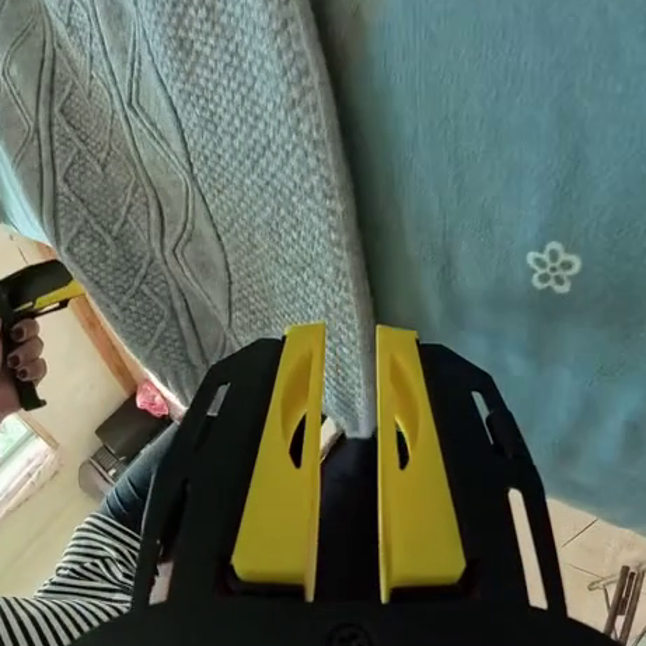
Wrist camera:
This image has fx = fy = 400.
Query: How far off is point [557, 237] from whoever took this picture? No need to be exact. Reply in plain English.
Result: Maybe 5 inches.
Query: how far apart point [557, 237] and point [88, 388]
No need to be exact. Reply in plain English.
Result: It's about 149 inches.
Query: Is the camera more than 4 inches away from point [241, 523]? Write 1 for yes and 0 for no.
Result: 0
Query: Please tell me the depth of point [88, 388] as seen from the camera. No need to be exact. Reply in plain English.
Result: Estimated at 124 inches.
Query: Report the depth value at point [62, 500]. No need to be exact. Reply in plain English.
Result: I'd estimate 122 inches.
